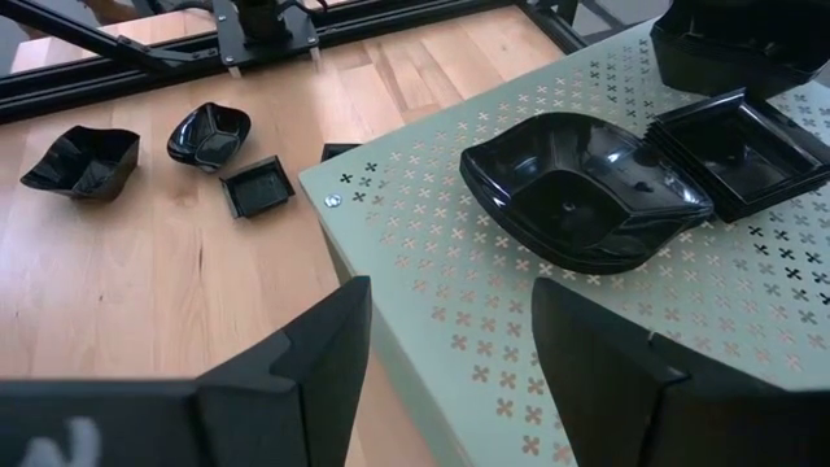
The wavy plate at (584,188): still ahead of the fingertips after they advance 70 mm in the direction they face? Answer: yes
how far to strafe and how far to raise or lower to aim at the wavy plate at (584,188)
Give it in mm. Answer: right 68 mm, up 6 mm
